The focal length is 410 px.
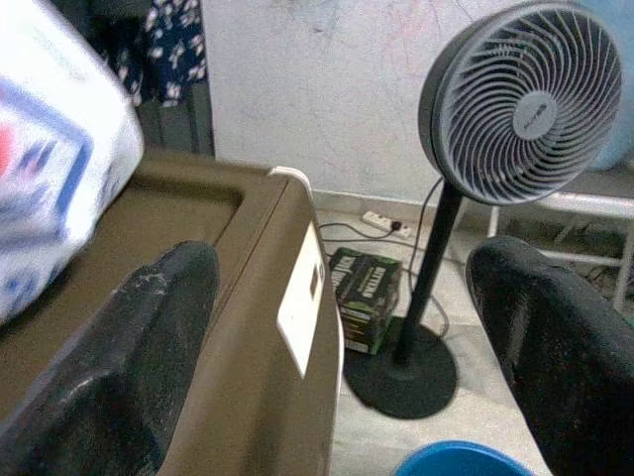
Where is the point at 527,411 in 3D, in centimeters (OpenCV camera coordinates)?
(4.0, 3.3, 7.8)

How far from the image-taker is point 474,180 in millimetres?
554

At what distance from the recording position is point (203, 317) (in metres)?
0.092

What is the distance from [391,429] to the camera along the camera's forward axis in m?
0.858

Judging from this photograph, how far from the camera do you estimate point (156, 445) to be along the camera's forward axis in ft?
0.227

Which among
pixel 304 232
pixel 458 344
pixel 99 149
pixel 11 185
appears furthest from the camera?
pixel 458 344

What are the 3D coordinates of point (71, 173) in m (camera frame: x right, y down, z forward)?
(-0.119, -0.032, 0.193)

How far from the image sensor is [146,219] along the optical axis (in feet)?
0.846

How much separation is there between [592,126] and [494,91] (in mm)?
158

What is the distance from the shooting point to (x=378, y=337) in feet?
3.166

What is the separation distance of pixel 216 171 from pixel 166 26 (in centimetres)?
64.4

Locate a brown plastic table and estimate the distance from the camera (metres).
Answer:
(249, 298), 0.204 metres

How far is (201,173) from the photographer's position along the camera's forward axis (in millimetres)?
286

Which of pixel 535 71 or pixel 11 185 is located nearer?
pixel 11 185

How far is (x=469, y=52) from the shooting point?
0.477m

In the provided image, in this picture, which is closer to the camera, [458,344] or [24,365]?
[24,365]

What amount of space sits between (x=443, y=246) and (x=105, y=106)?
642 millimetres
